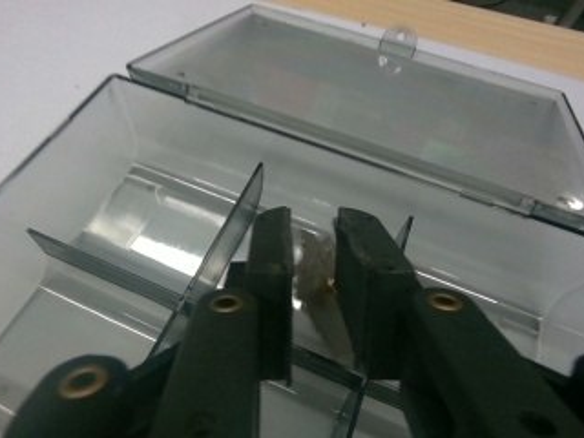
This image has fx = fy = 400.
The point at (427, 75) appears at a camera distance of 228 millimeters.
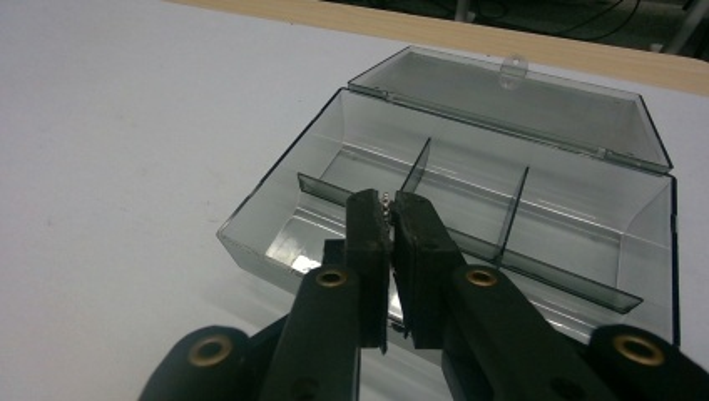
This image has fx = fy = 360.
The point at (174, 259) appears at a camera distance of 213 millimeters.
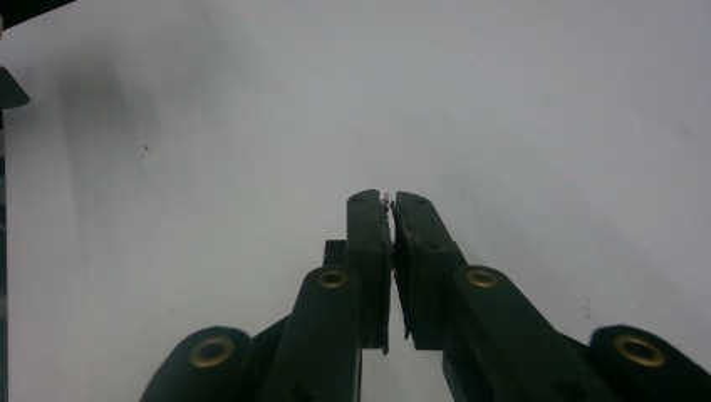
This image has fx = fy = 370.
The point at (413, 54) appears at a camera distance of 218 millimeters.
